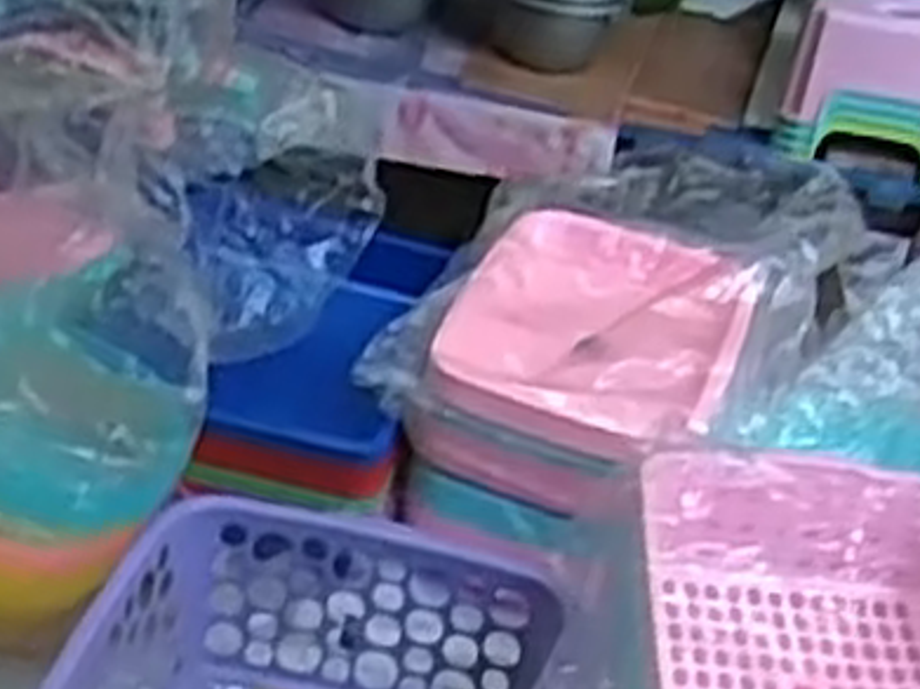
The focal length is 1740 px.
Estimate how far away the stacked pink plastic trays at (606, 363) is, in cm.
138.5
